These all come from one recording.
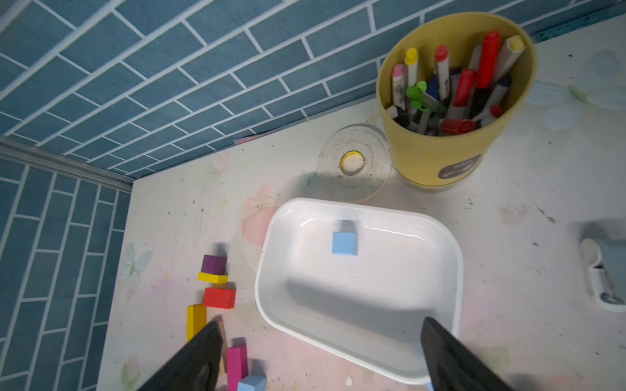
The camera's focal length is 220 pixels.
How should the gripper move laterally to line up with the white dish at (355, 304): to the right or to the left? right
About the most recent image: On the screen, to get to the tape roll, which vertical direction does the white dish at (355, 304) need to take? up
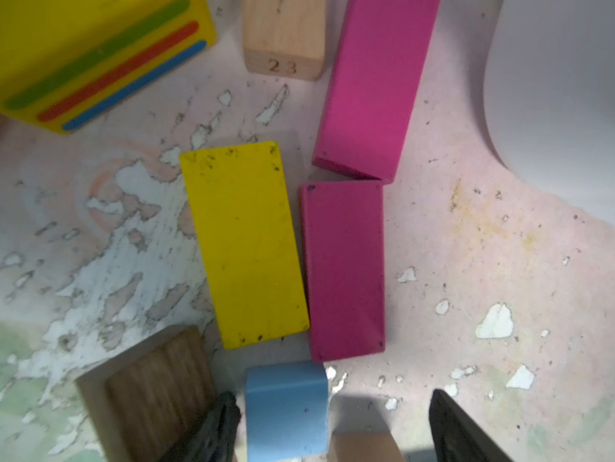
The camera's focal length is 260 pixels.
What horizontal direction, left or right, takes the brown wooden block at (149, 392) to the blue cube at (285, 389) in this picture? right
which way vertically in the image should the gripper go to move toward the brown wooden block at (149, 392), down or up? up
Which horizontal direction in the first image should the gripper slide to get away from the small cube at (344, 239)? left
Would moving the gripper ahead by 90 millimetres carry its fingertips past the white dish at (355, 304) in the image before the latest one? no
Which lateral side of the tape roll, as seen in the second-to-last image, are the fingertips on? left
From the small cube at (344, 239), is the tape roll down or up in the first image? up
